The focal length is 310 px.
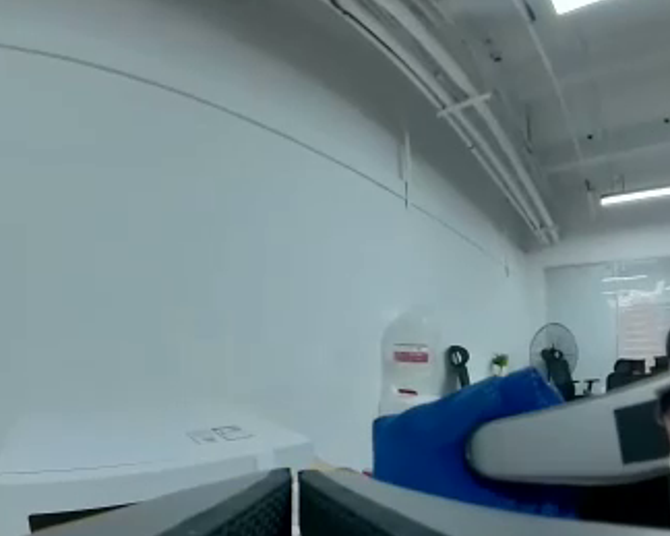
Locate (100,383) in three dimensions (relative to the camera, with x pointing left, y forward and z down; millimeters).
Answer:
(721, 758, 343)

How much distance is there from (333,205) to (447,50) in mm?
1247

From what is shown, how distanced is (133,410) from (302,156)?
4.590 ft

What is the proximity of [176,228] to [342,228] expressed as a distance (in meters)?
0.90

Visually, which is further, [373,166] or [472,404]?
[373,166]

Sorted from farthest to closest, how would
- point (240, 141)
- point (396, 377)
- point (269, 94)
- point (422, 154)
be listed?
1. point (422, 154)
2. point (396, 377)
3. point (269, 94)
4. point (240, 141)

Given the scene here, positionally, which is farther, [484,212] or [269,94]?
[484,212]

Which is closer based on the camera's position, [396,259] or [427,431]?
[427,431]

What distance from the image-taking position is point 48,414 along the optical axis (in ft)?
2.04

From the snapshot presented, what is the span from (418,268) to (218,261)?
1521mm

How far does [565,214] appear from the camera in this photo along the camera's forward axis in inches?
184.49

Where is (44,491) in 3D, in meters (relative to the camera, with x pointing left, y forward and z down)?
(0.294, 0.186, 0.221)

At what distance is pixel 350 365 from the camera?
1586mm

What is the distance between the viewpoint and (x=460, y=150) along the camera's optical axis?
3393 mm

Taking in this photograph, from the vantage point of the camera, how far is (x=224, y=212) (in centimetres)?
121.6

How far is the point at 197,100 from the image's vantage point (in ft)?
4.01

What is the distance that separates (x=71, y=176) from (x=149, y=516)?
1.17 metres

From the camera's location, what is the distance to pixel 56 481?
200 mm

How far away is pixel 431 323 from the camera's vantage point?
177.3cm

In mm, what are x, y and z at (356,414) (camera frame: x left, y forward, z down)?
(-131, 1569, 785)

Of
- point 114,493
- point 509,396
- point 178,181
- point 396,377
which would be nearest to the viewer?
point 509,396

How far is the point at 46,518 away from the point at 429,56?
97.76 inches

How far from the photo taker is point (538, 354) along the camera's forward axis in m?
4.07
